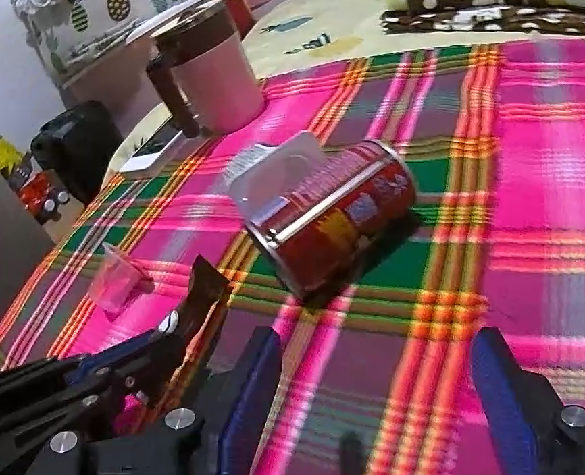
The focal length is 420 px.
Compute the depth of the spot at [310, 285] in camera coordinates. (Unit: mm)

206 mm

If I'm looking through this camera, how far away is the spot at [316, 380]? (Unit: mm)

185 mm

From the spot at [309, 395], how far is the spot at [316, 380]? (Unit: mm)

8 mm

